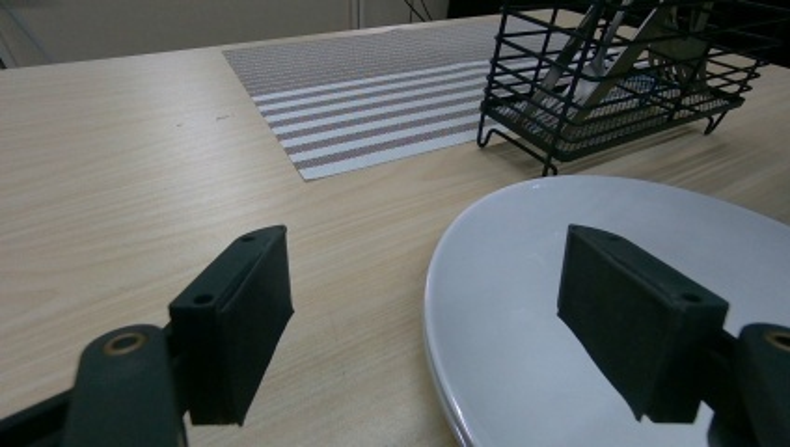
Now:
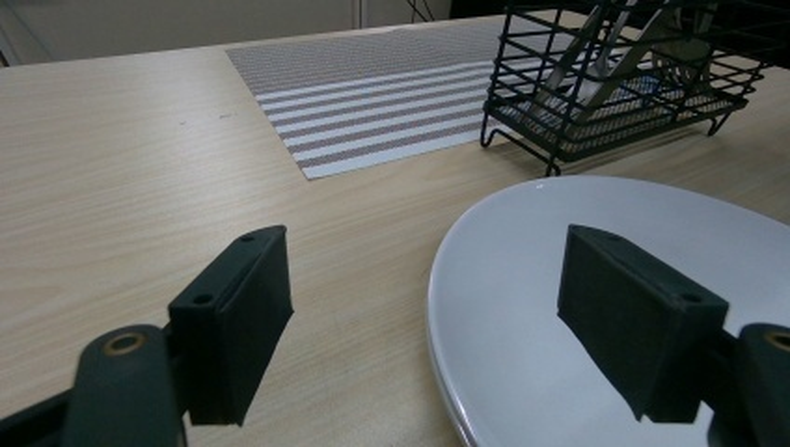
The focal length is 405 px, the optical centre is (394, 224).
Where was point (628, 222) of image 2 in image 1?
[625, 221]
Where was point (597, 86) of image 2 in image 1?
[593, 86]
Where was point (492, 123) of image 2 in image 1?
[489, 123]
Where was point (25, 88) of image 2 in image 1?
[22, 90]
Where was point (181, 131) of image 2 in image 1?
[178, 133]
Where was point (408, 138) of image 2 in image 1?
[406, 139]
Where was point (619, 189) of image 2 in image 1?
[616, 188]
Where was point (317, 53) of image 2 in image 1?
[315, 53]
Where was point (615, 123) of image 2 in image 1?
[612, 123]
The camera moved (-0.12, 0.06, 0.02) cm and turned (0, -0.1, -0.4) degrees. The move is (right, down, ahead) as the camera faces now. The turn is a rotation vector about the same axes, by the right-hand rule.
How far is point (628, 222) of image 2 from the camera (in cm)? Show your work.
Match in image 1: (625, 221)
Lens distortion: small
With the camera's turn undone = (625, 221) rotated by (0, 0.1, 0.4) degrees = (626, 223)
Shift in x = 626 - 628 = -2 px, too small to triangulate
Depth ≈ 21.8 cm
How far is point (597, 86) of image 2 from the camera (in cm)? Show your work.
Match in image 1: (593, 86)
Lens distortion: small
With the camera's turn undone = (593, 86) rotated by (0, 0.1, 0.4) degrees = (595, 87)
Shift in x = 595 - 597 = -2 px, too small to triangulate
Depth ≈ 25.0 cm
